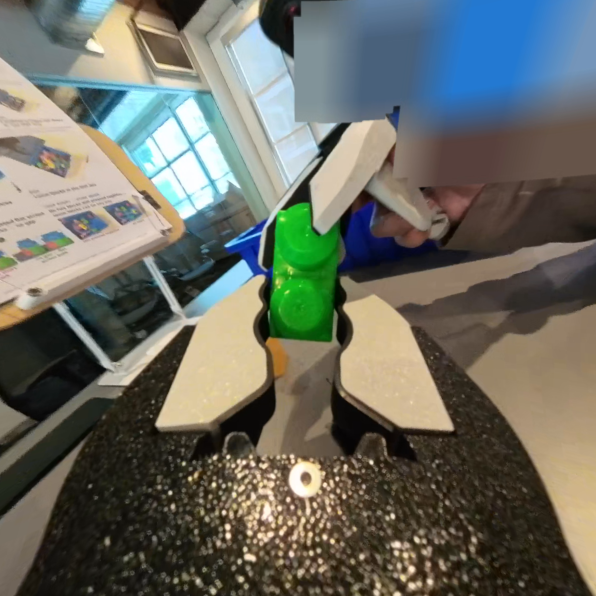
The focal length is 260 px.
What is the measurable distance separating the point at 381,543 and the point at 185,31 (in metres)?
4.982

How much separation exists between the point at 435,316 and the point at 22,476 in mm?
479

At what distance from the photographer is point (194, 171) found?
15.596ft

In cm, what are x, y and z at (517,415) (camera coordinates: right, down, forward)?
(11.7, 6.3, 13.7)

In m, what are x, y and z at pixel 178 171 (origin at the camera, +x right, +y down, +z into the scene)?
(-2.198, -2.331, 4.861)

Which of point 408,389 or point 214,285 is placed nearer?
point 408,389

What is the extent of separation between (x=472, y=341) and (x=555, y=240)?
98 mm

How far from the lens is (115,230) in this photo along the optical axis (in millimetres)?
408

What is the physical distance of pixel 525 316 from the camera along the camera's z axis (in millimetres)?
189

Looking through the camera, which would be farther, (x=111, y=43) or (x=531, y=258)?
(x=111, y=43)

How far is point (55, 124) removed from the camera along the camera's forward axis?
0.412 metres

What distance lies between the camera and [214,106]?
151.84 inches

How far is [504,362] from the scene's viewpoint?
0.166 meters

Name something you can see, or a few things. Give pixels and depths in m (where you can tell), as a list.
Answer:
- grey tabletop [497, 373]: 0.162 m
- bright green two-stud plastic block [303, 289]: 0.107 m
- windows [261, 97]

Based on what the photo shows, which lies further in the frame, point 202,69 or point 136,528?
point 202,69

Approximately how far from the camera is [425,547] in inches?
1.63

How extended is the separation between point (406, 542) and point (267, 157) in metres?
4.835

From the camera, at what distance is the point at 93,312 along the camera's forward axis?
10.750ft
